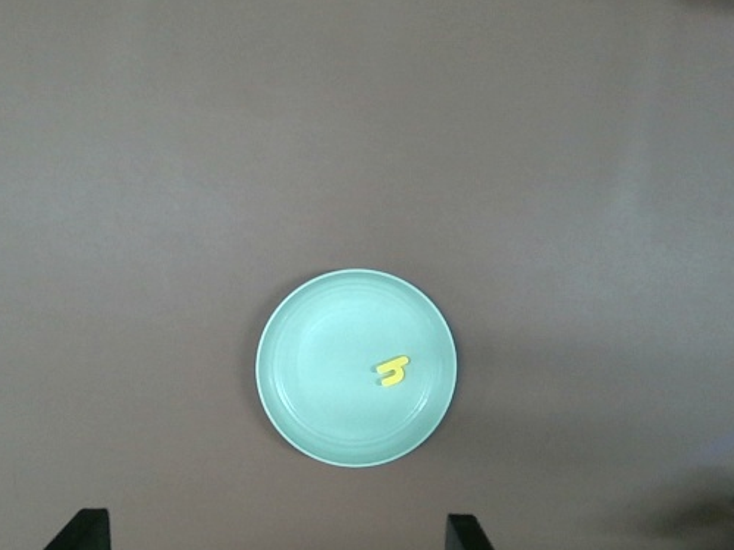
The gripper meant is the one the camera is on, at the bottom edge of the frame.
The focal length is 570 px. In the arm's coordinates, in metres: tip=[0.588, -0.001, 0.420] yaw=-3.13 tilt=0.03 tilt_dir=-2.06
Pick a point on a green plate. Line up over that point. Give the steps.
Green plate: pixel (326, 393)
Where the gripper would land: (299, 363)
Gap right in the image ≈ 0.027 m
Gap up in the image ≈ -0.033 m
Image right, in the arm's axes = (cos(yaw), sin(yaw)) = (cos(-3.13), sin(-3.13)) = (-1.000, -0.012)
Image up, in the arm's axes = (-sin(yaw), cos(yaw)) = (0.012, -1.000)
Move = gap right × image right + gap up × image up = 0.027 × (-1.000, -0.012) + (-0.033) × (0.012, -1.000) = (-0.027, 0.033) m
Target = tip + move = (0.588, -0.001) + (-0.027, 0.033) = (0.561, 0.032) m
Length of the move = √((-0.027)² + 0.033²) = 0.043 m
Lined up before moving (within 0.02 m)? 0.043 ≥ 0.02, so no
